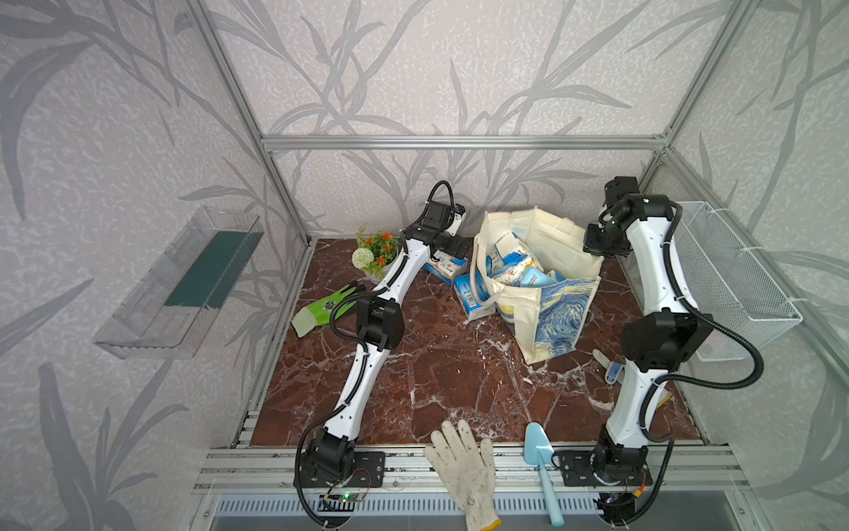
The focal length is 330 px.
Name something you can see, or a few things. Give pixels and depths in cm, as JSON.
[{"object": "white cotton glove", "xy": [468, 471], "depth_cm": 73.2}, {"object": "teal plastic trowel", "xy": [538, 450], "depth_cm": 77.2}, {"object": "blue dotted white glove", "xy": [607, 364], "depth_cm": 90.5}, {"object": "white wire basket", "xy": [724, 270], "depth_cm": 65.3}]
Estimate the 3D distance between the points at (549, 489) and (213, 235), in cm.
97.2
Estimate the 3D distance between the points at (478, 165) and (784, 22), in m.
0.720
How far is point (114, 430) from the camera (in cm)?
56.3
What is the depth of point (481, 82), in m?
0.861
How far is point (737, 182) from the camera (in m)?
0.760
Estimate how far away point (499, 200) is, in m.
1.160
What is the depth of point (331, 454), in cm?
65.2
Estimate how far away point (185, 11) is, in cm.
70.5
